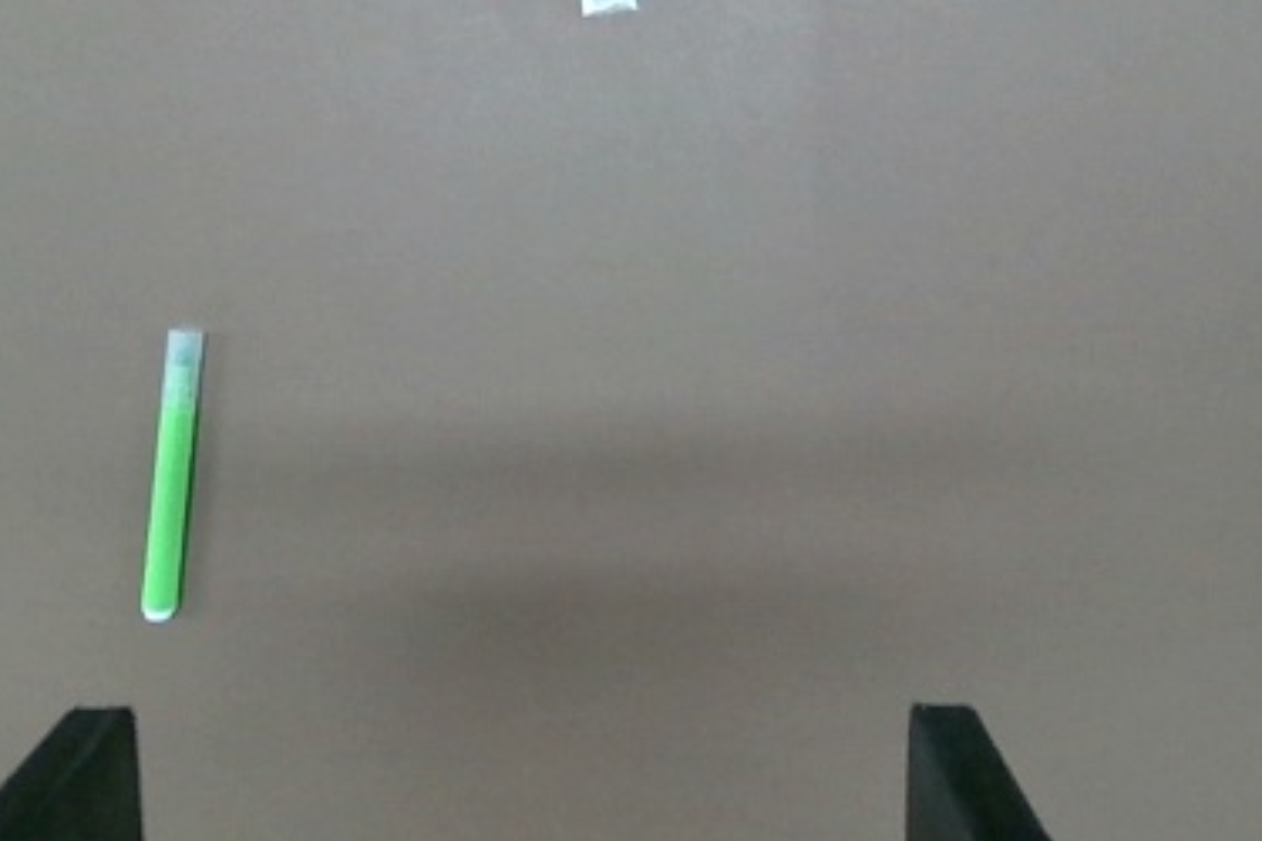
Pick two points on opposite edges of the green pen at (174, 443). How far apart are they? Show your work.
Actual size ≈ 13.3 cm
Opposite edges: (158, 621), (185, 330)
Size in the image = √((185 − 158)² + (621 − 330)²) = 292 px
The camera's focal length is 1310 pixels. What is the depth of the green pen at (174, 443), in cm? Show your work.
Depth = focal length × actual size ÷ size in the image = 1310 × 13.3 ÷ 292 = 59.7 cm
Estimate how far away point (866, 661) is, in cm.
58.6
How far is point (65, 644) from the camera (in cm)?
59.6
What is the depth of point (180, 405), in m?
0.582
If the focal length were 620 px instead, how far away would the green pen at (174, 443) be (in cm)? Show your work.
Depth = focal length × actual size ÷ size in the image = 620 × 13.3 ÷ 292 = 28.2 cm
